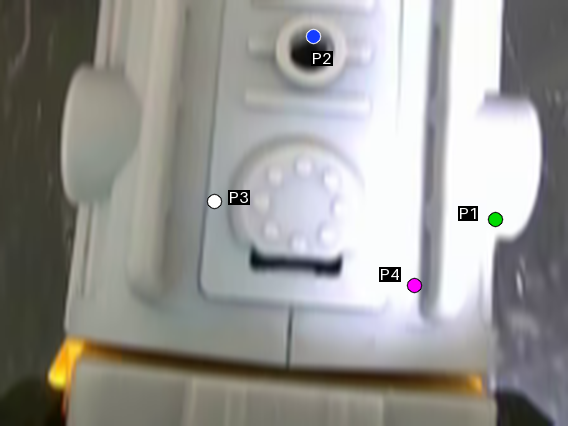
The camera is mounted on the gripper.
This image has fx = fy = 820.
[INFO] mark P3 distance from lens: 8 centimeters.
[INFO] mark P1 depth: 8 centimeters.
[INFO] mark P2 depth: 8 centimeters.
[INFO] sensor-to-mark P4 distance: 8 centimeters.
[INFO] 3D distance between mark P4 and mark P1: 1 centimeter.
